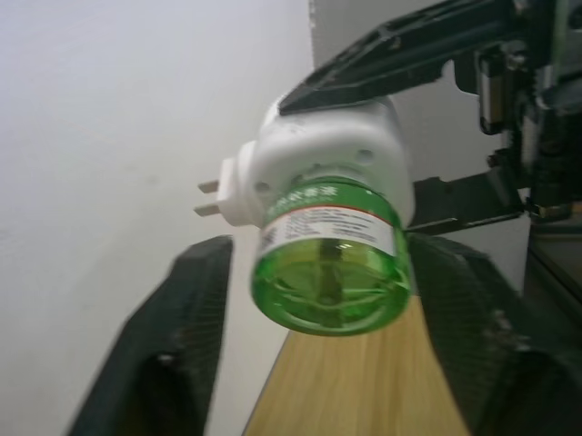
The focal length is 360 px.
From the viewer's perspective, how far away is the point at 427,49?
3.64 inches

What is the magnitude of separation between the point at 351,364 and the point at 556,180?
340 mm

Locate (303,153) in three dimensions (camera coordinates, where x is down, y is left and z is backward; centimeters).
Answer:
(-1.7, -0.4, -10.1)

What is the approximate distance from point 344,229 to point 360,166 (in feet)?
0.090

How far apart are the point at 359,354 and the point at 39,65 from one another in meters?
0.395

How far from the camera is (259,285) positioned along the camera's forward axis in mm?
89

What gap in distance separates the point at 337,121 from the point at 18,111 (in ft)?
0.426

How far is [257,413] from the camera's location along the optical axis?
13.80 inches

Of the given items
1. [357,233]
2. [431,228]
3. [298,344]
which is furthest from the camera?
[298,344]

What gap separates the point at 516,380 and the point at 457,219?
83 mm

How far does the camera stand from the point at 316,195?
0.089m

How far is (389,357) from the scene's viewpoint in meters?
0.403

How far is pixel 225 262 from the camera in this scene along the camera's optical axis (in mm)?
78

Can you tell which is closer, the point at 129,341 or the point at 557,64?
the point at 129,341

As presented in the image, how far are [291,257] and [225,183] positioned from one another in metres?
0.052

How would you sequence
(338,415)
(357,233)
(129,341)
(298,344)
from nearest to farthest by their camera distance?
(129,341)
(357,233)
(338,415)
(298,344)

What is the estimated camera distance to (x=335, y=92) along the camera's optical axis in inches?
3.94

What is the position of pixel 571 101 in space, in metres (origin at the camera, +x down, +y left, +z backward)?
(-0.030, -0.075, -0.093)

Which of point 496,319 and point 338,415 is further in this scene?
point 338,415

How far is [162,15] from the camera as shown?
0.769 feet

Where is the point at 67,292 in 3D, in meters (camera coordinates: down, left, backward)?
(0.034, 0.099, -0.158)

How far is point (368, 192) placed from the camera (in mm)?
92
